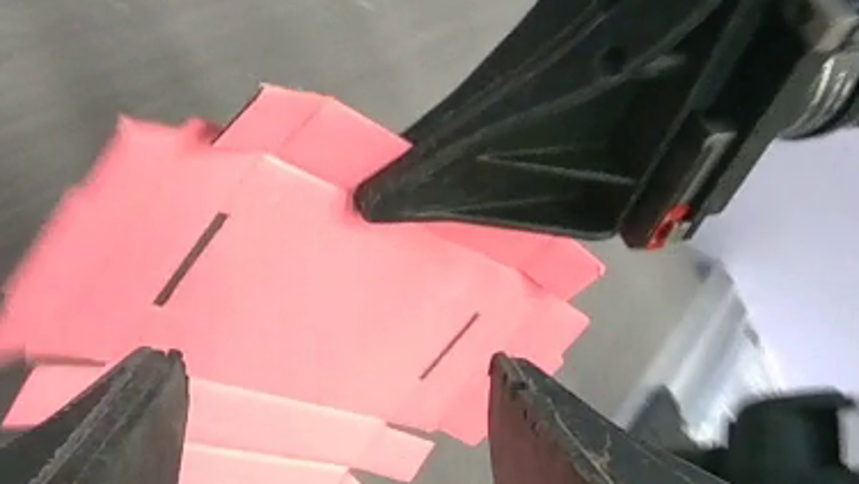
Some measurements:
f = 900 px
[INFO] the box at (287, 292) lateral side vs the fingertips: left
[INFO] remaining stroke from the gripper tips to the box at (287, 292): 3 inches
